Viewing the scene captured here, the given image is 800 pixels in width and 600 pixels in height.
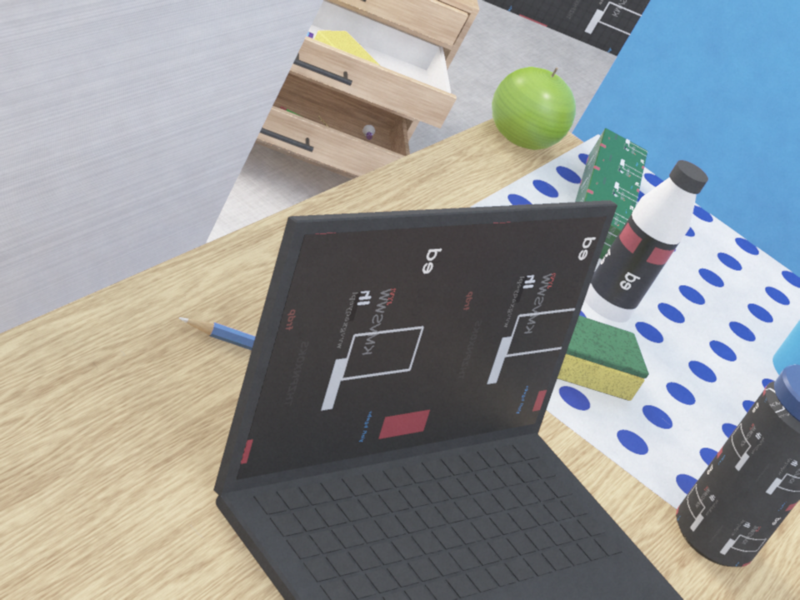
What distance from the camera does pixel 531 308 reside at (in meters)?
1.215

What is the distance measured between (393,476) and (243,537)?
14.1 centimetres

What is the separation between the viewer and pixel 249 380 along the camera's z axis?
1053mm

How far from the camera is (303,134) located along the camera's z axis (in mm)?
3182

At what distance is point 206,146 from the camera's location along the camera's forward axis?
6.217 ft

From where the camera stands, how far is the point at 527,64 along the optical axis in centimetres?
429.7

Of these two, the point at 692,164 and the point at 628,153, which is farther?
the point at 628,153

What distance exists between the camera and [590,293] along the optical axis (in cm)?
151.1

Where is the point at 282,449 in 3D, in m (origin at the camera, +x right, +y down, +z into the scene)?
(-0.074, 0.094, 1.100)

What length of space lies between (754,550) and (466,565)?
0.262 meters

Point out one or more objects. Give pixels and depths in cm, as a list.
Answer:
- bottle [645,244]: 146.8 cm
- laptop [422,412]: 118.4 cm

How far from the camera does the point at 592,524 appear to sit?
4.040ft

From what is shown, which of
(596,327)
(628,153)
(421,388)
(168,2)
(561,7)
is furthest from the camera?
(561,7)

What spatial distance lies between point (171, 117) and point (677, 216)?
0.577m

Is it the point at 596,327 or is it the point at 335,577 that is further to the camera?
the point at 596,327

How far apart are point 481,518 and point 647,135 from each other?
3.141 feet

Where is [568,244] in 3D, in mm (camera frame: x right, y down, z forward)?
(117, -38, 1210)

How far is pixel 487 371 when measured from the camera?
3.983ft
